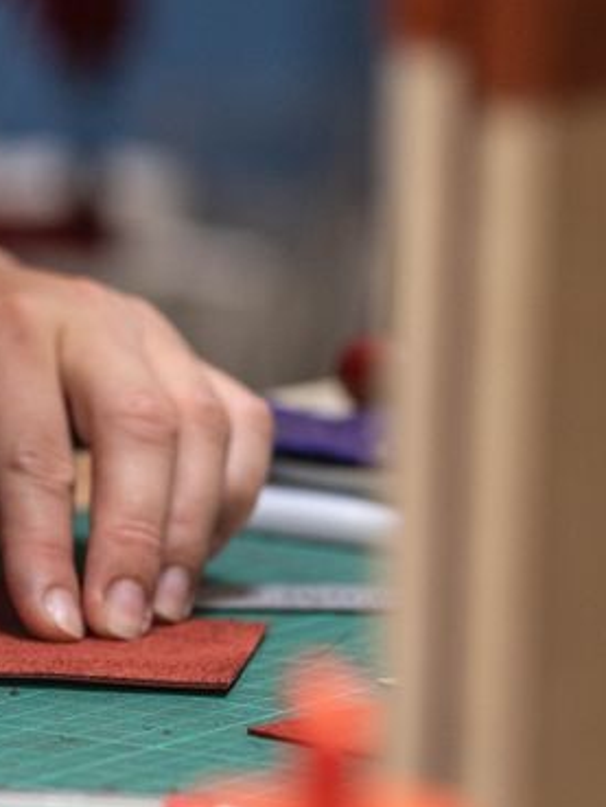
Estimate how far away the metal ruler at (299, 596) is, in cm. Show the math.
Edges: (198, 598), (381, 598)
Physical size ~ 4.1 cm
Apparent size = 381 - 198 = 183 px
Focal length ~ 5190 px
Depth = focal length * physical size / apparent size = 5190 * 4.1 / 183 = 116.3 cm
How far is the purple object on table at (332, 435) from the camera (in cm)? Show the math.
Edges: (274, 433), (380, 440)
Physical size ~ 2.6 cm
Apparent size = sqrt((380 - 274)**2 + (440 - 433)**2) = 106 px
Depth = focal length * physical size / apparent size = 5190 * 2.6 / 106 = 127.3 cm
